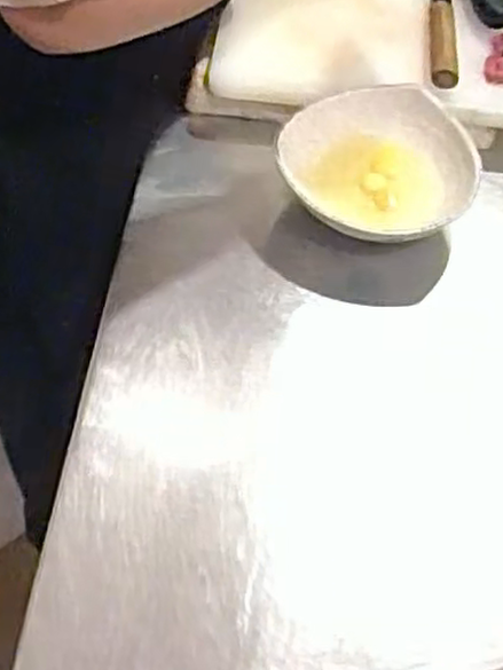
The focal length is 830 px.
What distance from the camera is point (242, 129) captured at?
691mm

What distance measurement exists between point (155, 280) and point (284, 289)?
0.092 metres

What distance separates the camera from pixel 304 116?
0.623m

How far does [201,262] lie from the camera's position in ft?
1.950

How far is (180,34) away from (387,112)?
18.4 cm

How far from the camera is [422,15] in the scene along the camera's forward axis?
0.706 metres

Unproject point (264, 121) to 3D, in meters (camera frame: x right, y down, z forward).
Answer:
(0.011, -0.180, 0.687)

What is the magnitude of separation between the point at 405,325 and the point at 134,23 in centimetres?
27.7

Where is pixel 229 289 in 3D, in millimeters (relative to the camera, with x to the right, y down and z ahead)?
(-15, -34, 587)

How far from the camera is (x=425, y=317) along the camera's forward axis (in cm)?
58.8

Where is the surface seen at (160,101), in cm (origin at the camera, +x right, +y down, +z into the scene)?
(-7.7, -20.0, 69.4)

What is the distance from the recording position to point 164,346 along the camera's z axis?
56.1 centimetres

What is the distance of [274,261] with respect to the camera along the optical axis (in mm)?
602

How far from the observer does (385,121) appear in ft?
2.064

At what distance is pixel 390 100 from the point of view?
631 millimetres
